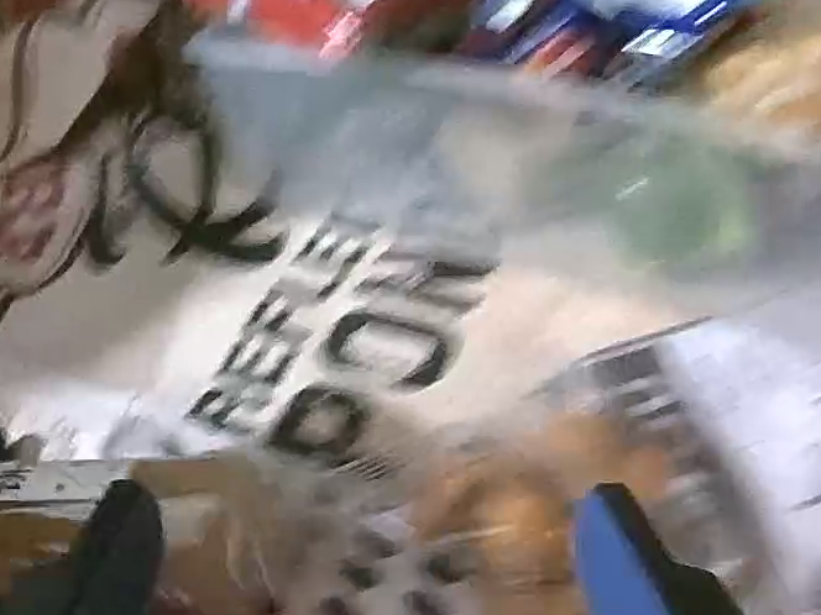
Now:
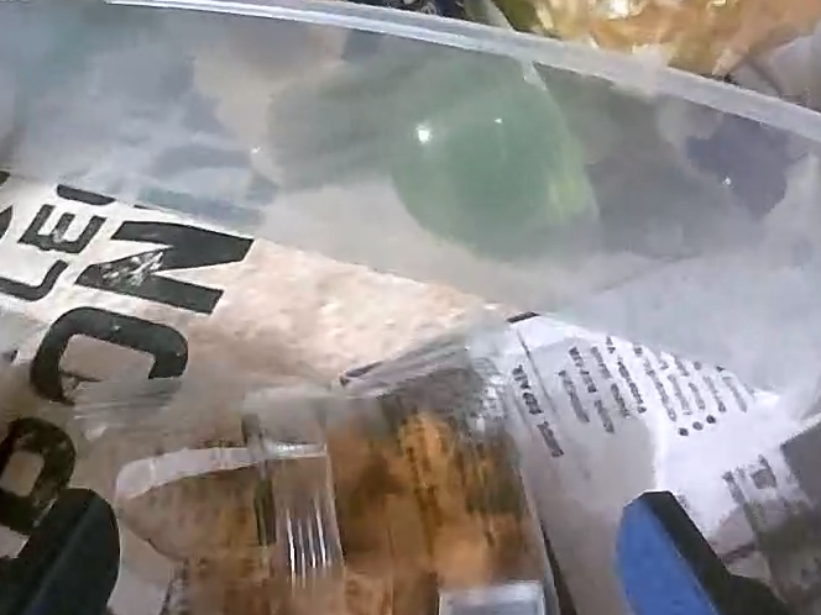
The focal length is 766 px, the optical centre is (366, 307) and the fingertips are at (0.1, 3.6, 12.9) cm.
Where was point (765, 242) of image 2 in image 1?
out of view
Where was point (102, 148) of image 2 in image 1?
[359, 189]
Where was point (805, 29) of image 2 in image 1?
out of view
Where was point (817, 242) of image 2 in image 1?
out of view
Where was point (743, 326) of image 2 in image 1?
out of view
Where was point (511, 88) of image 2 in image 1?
[692, 157]
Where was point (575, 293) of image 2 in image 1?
[738, 306]
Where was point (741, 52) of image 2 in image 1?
out of view
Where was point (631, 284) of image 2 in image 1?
[776, 300]
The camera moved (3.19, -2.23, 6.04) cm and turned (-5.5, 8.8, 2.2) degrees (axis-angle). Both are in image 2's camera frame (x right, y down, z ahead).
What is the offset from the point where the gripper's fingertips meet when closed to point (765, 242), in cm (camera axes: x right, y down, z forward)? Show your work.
Same point in image 1: out of view, so can't triangulate
Estimated depth ≈ 12.8 cm
Right of the camera ≈ 7.4 cm
Down from the camera ≈ -1.2 cm
From the fingertips = (right, down, depth) - fingertips = (7.4, -1.2, 12.8) - (0.1, 3.6, 12.9) = (7.3, -4.8, -0.1) cm
If I closed now, would that point be between the fingertips? no
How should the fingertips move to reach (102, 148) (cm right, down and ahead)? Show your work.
Same point in image 1: (359, 189)
Lens distortion: too large to triangulate
Estimated depth ≈ 19.3 cm
Right of the camera ≈ -7.1 cm
Down from the camera ≈ -4.3 cm
From the fingertips = (right, down, depth) - fingertips = (-7.1, -4.3, 19.3) - (0.1, 3.6, 12.9) = (-7.2, -7.9, 6.4) cm
If I closed now, would that point be between the fingertips? no
